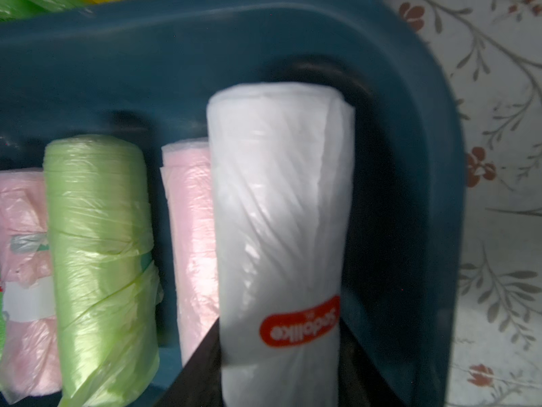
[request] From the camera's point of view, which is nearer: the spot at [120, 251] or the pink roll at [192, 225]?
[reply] pink roll at [192, 225]
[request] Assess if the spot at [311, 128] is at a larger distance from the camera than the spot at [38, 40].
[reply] no
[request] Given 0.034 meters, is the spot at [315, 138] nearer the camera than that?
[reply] no
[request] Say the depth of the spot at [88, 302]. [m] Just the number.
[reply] 0.126
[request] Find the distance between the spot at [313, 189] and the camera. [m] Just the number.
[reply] 0.065
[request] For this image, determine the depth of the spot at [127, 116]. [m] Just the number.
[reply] 0.155
